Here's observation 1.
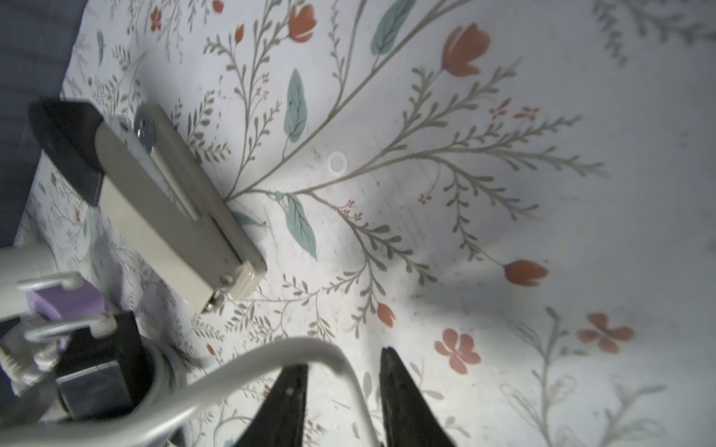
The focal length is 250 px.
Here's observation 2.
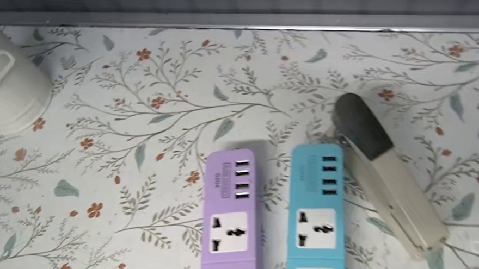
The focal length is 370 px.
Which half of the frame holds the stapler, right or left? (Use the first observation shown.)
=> left
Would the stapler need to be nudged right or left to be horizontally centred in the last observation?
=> left
